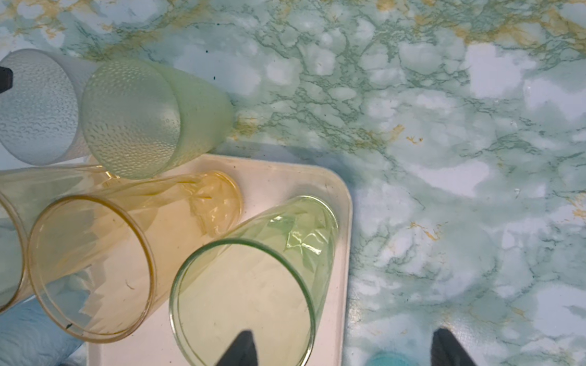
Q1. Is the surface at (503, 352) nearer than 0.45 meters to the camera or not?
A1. Yes.

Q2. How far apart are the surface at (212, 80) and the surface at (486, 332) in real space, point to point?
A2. Close to 0.327 meters.

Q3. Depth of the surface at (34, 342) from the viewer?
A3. Maybe 0.376 meters.

